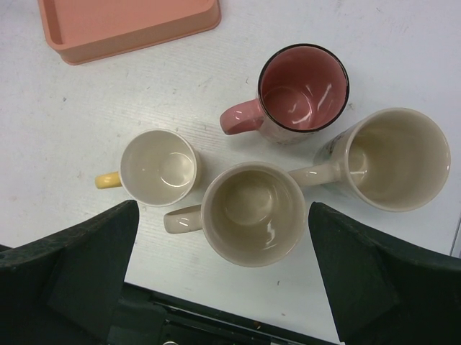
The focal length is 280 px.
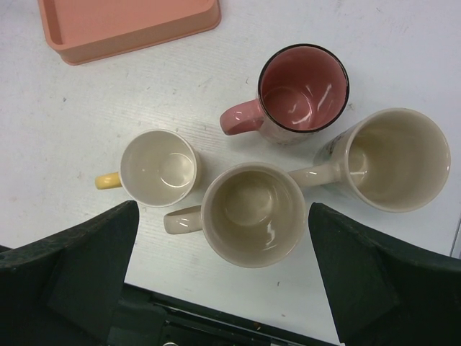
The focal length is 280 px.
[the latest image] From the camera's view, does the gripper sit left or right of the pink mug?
left
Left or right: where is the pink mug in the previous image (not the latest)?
right
